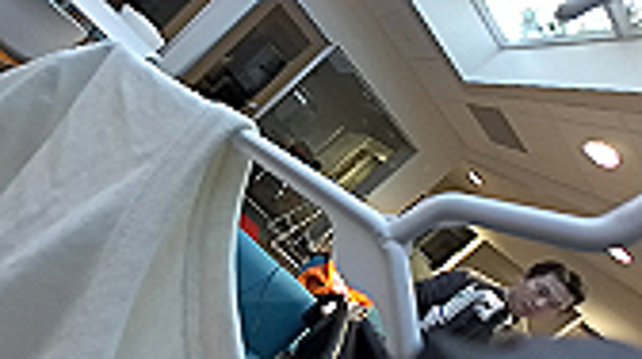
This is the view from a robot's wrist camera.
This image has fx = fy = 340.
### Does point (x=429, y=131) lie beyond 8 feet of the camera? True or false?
true

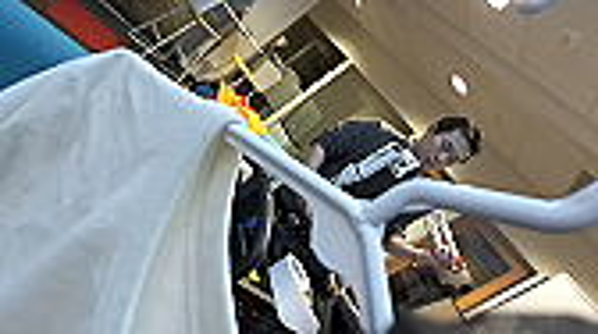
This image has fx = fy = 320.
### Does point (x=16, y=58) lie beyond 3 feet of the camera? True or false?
false

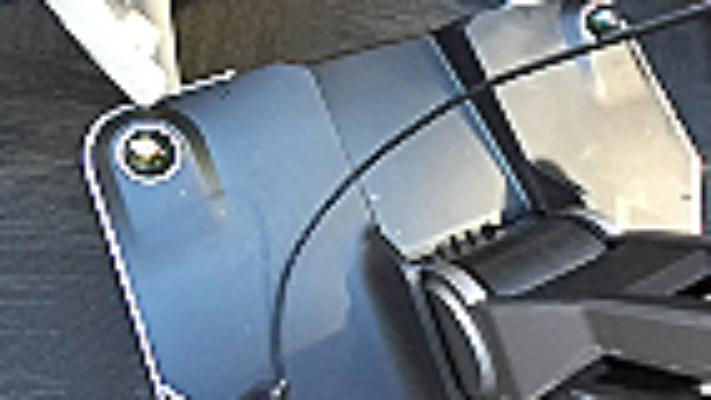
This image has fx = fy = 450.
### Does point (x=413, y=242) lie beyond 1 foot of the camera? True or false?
true

